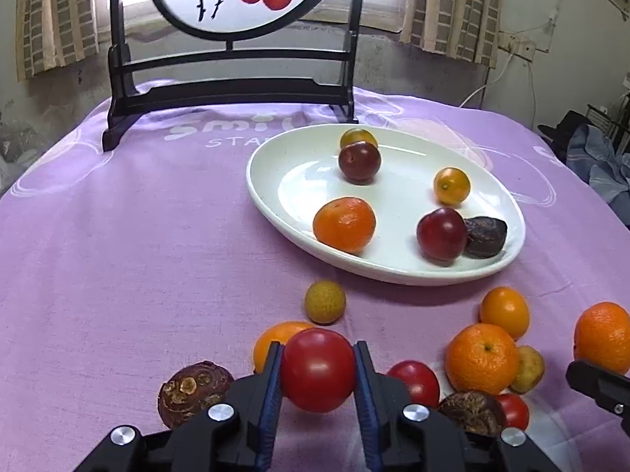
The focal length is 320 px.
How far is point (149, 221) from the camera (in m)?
0.248
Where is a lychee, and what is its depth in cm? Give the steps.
Location: (325, 301)
Endpoints: (303, 302), (346, 302)
Size in the image = 346 - 303 = 43 px
True size ≈ 2.5 cm
Depth = focal length × true size / size in the image = 320 × 2.5 / 43 = 18.6 cm
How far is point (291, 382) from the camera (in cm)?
10.2
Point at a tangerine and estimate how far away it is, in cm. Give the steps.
Location: (344, 224)
Endpoints: (317, 211), (374, 234)
Size in the image = √((374 - 317)² + (234 - 211)²) = 61 px
True size ≈ 4.1 cm
Depth = focal length × true size / size in the image = 320 × 4.1 / 61 = 21.5 cm
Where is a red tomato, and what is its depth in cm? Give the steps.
Location: (318, 368)
Endpoints: (281, 370), (355, 370)
Size in the image = 355 - 281 = 74 px
True size ≈ 2.5 cm
Depth = focal length × true size / size in the image = 320 × 2.5 / 74 = 10.8 cm
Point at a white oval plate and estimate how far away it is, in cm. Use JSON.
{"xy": [290, 190], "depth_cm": 28.6}
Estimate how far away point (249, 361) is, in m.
0.175
